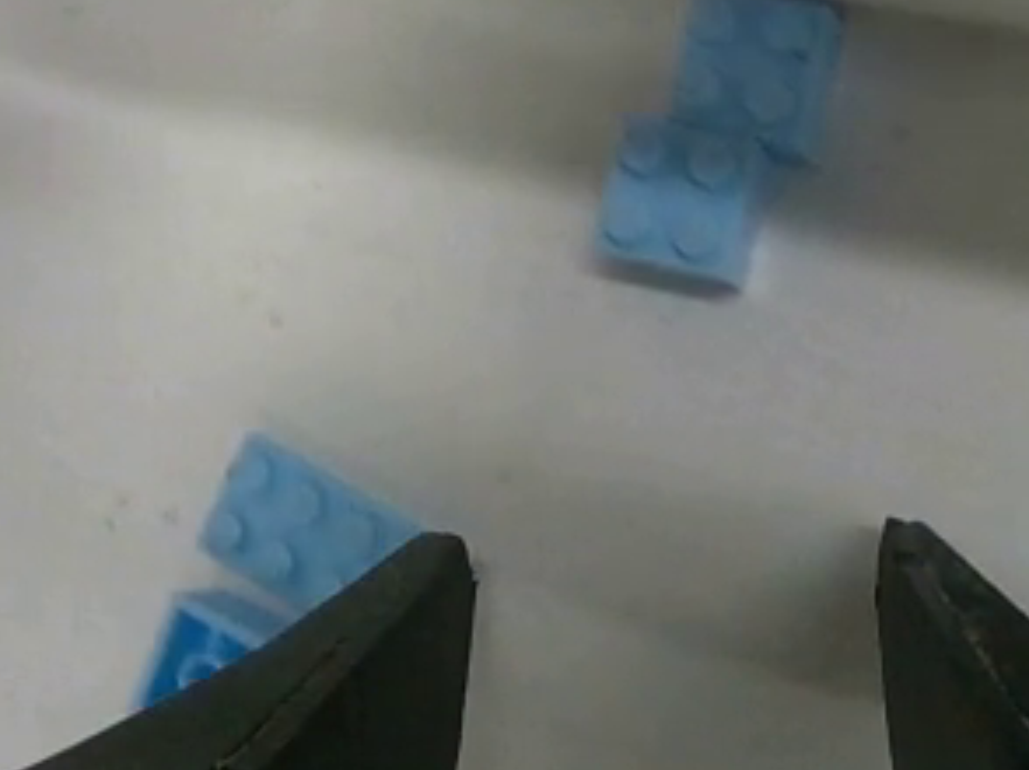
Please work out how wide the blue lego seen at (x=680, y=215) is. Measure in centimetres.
1.7
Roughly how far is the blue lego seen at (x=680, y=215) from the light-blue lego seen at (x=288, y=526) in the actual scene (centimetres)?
6.2
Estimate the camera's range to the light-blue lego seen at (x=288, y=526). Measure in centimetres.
16.8
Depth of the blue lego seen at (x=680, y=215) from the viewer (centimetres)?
15.0
